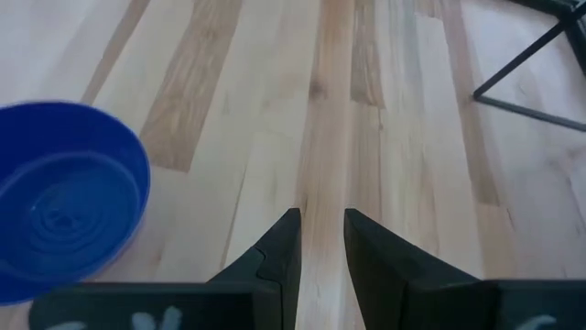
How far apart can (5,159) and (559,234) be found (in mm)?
461

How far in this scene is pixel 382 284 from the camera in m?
0.071

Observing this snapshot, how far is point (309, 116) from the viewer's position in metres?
0.280

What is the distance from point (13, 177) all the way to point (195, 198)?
0.118 m

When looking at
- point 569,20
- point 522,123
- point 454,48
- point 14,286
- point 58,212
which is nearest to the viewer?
point 14,286

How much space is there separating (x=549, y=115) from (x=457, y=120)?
14.2cm

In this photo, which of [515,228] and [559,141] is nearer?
[515,228]

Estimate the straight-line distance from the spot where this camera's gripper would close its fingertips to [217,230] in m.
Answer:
0.128

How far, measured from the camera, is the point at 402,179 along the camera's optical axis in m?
0.273

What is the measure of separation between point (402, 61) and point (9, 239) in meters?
0.383

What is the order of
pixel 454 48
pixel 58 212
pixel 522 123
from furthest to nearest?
pixel 454 48
pixel 522 123
pixel 58 212

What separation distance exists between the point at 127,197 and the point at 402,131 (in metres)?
0.250

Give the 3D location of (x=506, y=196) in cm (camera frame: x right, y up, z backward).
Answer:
(21.2, -2.9, -29.2)

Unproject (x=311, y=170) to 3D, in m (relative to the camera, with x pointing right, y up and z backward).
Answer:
(0.015, -0.003, -0.255)

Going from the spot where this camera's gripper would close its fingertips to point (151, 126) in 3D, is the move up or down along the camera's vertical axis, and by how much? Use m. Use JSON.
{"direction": "up", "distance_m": 0.051}

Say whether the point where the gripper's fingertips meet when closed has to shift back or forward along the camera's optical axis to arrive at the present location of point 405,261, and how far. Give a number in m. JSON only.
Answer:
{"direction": "back", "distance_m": 0.043}

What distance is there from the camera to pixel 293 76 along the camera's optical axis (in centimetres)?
29.7

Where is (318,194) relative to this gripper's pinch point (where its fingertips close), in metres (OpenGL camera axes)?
(0.009, -0.005, -0.137)

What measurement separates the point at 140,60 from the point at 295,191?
0.182 m

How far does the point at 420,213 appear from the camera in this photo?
262 millimetres

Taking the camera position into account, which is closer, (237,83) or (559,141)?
(237,83)

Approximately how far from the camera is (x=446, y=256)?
0.817 ft

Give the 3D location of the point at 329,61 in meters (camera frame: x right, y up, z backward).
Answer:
(0.038, 0.112, -0.318)

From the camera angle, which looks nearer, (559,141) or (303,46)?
(303,46)

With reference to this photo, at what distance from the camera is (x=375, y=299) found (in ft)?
0.248

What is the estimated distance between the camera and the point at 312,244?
22.7 cm

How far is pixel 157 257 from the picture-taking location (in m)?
0.199
